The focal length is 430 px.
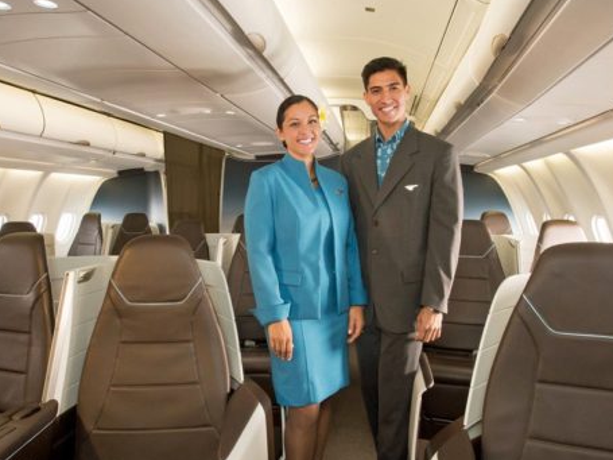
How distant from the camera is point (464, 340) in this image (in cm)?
313

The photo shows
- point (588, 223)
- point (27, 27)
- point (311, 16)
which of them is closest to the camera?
point (27, 27)

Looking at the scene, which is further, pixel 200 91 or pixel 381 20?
pixel 381 20

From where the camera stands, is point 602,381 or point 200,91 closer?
point 602,381

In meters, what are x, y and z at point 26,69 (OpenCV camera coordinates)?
(-1.97, -1.13, 3.11)

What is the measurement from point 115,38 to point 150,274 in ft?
4.79

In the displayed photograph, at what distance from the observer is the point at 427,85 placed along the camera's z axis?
687 cm

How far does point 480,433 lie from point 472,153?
21.4 feet

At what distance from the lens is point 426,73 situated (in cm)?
619

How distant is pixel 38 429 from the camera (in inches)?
62.7

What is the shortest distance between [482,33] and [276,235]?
7.44ft

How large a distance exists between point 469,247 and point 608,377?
1917 millimetres

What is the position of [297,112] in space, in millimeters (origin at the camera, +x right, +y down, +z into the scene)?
(-41, -548, 2022)

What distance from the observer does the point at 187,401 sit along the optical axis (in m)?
1.91

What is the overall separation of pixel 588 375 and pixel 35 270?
2406 mm

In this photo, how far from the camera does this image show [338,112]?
9060mm

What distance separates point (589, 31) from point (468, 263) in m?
1.67

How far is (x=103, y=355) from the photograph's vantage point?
6.26 feet

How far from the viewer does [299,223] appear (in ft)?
6.42

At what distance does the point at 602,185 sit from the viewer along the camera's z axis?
5.72m

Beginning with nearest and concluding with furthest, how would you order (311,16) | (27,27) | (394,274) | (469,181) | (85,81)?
(394,274)
(27,27)
(85,81)
(311,16)
(469,181)

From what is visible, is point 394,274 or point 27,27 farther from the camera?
point 27,27

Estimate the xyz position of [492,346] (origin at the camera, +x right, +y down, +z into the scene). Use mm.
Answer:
(643, 399, 1473)
